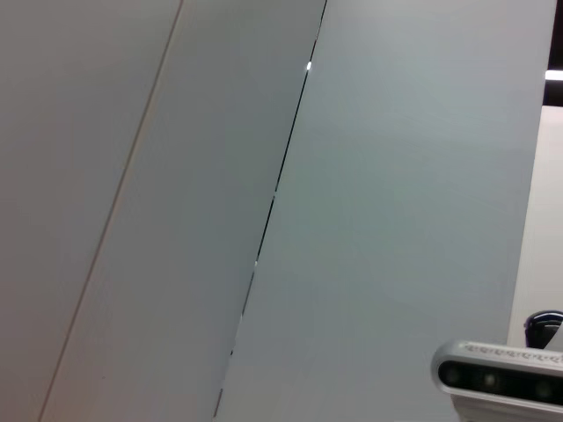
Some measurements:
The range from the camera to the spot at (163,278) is 64.1 centimeters.
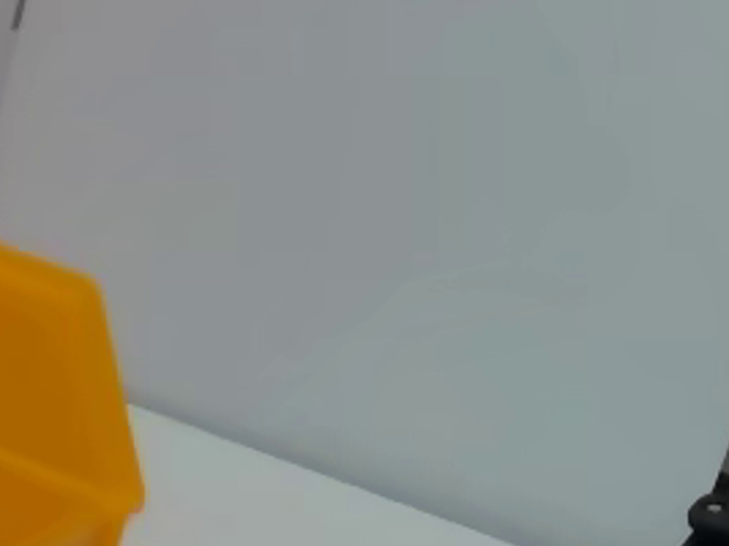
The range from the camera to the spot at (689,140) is 77.7 centimeters.
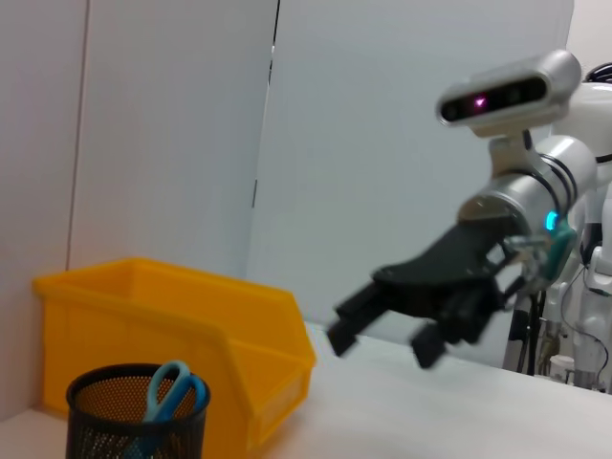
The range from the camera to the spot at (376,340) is 83.0 centimeters.
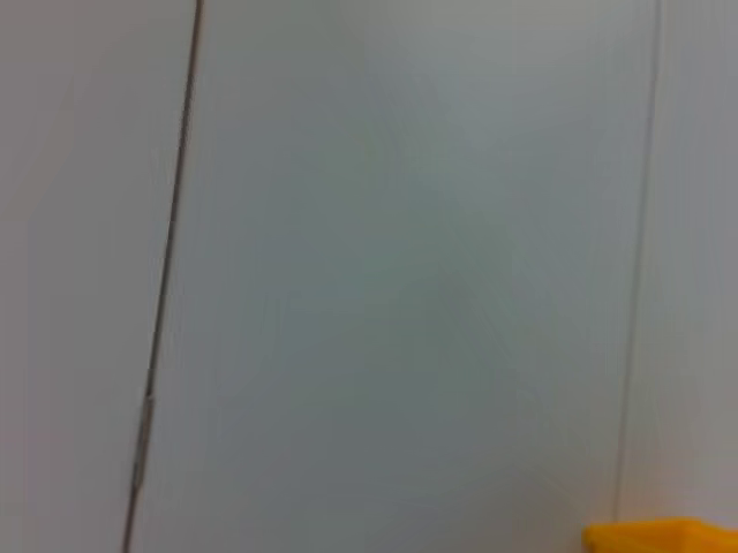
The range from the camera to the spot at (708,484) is 68.1 centimeters.
